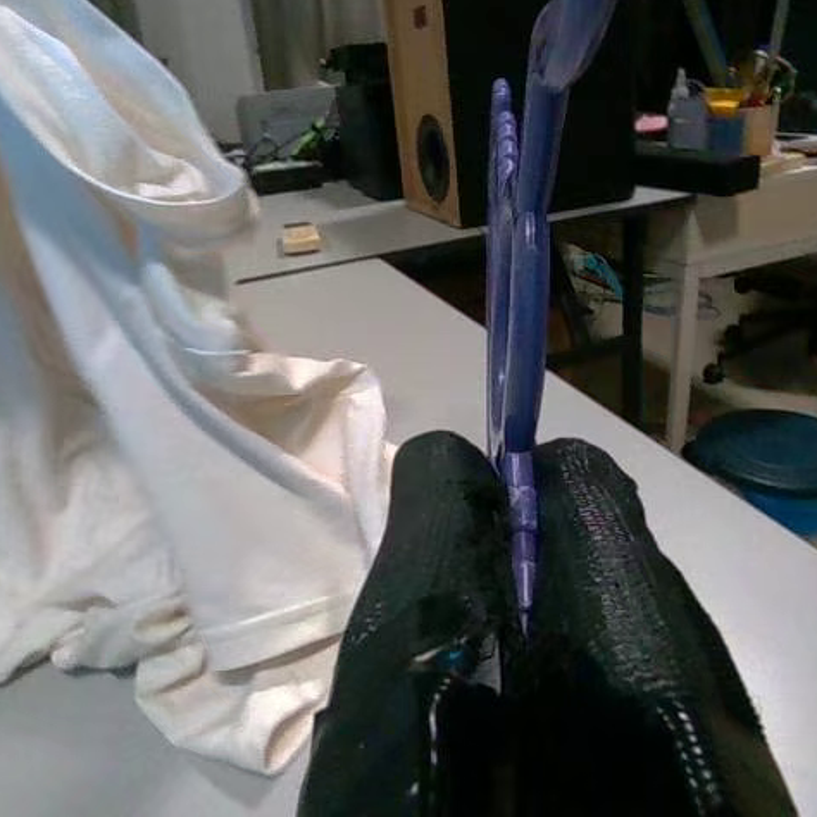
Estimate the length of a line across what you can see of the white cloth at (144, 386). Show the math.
Real size ≈ 22.5 cm
Endpoints: (144, 52), (144, 709)
Size in the image = 709 − 52 = 657 px
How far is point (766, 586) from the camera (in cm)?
29.5
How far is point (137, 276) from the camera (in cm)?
23.2
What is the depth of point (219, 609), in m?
0.249
